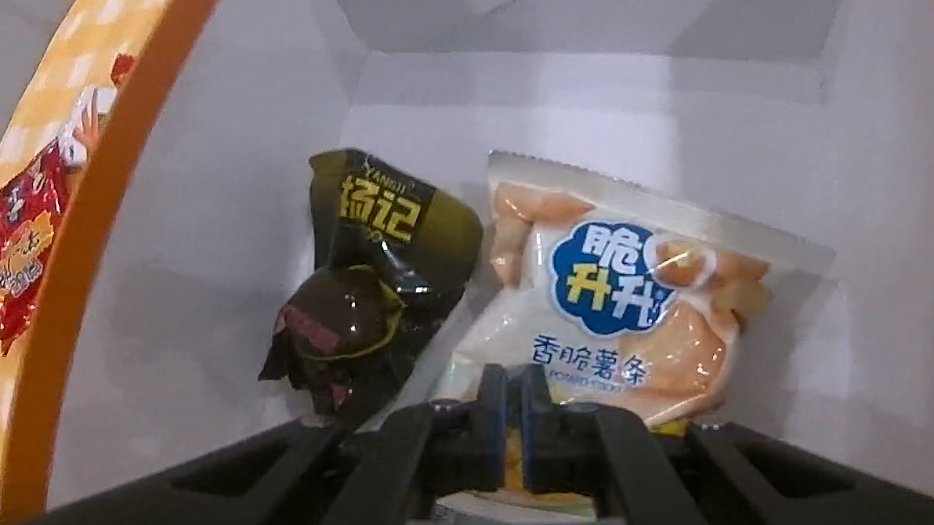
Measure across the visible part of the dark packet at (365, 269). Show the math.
Actual span ≈ 7.9 cm
Edge pixels: (306, 388), (412, 176)
Apparent span = √((412 - 306)² + (388 - 176)²) = 237 px
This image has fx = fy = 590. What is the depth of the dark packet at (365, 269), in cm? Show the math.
Depth = focal length · actual span / apparent span = 590 · 7.9 / 237 = 19.7 cm
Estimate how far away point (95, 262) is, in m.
0.124
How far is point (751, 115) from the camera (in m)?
0.209
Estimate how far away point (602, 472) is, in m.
0.080
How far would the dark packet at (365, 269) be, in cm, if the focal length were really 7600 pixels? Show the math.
Depth = focal length · actual span / apparent span = 7600 · 7.9 / 237 = 253.3 cm
